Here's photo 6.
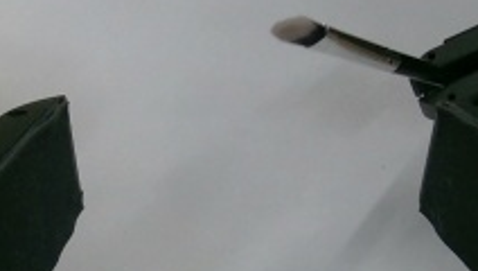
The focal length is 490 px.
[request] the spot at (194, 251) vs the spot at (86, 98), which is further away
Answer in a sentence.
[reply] That would be the spot at (86, 98).
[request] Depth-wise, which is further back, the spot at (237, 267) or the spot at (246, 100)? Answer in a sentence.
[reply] The spot at (246, 100) lies farther out.
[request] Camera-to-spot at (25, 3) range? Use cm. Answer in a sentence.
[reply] The camera is 29.5cm from the spot at (25, 3).
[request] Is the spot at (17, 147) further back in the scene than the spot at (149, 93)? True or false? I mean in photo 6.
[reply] false
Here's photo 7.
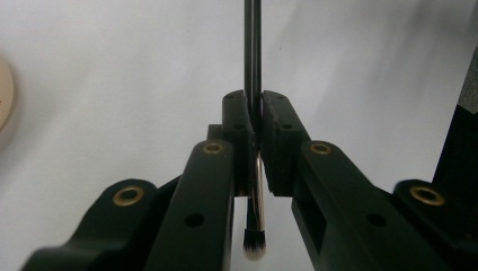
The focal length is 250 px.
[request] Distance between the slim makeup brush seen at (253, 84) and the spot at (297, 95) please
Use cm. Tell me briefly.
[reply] About 10.0cm apart.
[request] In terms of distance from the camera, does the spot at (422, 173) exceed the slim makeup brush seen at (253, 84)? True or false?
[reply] true
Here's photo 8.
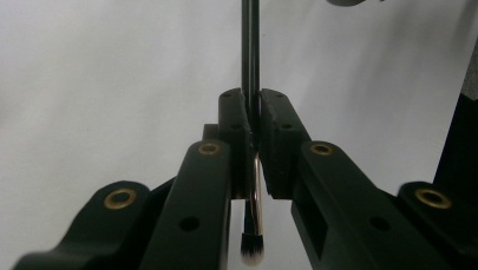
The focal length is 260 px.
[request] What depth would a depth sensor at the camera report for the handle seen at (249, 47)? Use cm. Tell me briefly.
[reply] 11.1cm or so.
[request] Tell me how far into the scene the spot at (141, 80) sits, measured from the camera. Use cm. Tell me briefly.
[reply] 17.4cm.
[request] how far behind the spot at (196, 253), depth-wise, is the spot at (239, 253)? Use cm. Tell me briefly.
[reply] Roughly 10.9cm farther from the camera.
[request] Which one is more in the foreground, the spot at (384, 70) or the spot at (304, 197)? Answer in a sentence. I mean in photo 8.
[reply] The spot at (304, 197) is closer.
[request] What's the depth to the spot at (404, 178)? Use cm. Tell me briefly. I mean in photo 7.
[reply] Close to 19.4cm.
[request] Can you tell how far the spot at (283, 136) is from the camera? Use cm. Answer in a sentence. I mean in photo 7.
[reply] The camera is 8.4cm from the spot at (283, 136).
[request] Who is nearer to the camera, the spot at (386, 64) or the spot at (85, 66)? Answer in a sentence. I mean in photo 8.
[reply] The spot at (85, 66) is the nearer one.
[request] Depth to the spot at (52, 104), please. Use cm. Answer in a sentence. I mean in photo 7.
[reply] I'd say 17.9cm.
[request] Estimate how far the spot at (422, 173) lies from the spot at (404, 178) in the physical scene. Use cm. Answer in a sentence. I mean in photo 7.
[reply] The distance is about 1.5cm.
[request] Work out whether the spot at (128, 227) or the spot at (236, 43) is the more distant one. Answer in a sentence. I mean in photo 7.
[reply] That's the spot at (236, 43).
